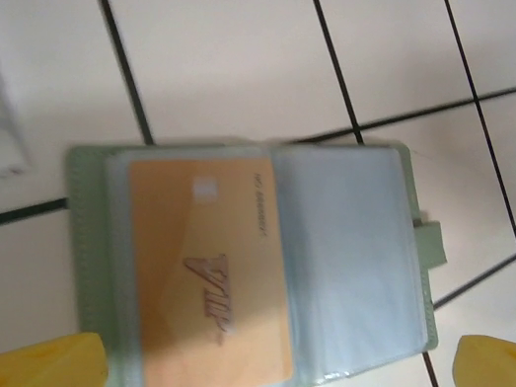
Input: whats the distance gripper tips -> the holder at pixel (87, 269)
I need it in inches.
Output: 3.0 inches.
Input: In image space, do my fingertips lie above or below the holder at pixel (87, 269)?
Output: Below.
